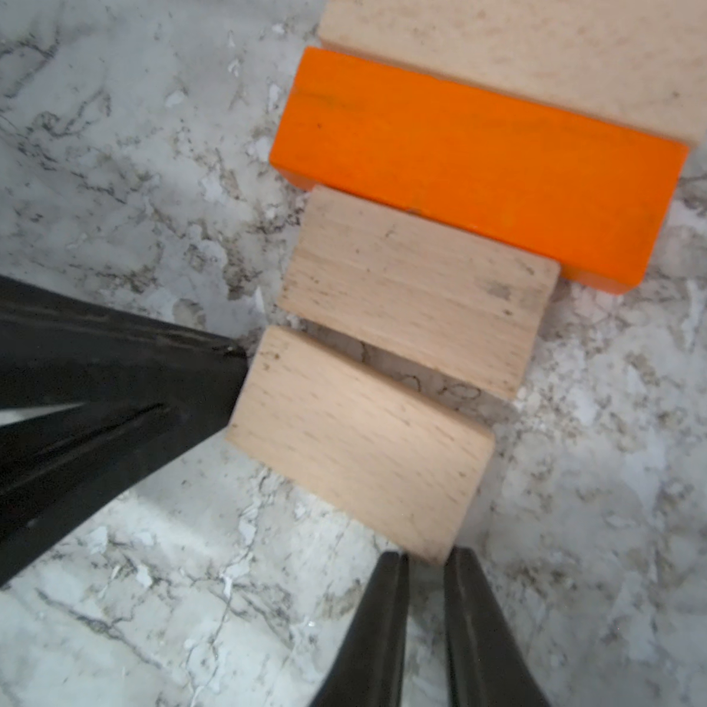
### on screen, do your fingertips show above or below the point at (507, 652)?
Above

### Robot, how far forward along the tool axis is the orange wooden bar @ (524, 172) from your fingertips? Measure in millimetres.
27 millimeters

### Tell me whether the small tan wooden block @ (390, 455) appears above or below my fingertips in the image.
Above

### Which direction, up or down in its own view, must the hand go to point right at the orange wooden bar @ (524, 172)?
Up

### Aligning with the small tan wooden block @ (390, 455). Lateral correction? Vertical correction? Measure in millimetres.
Left 5 millimeters and up 30 millimeters

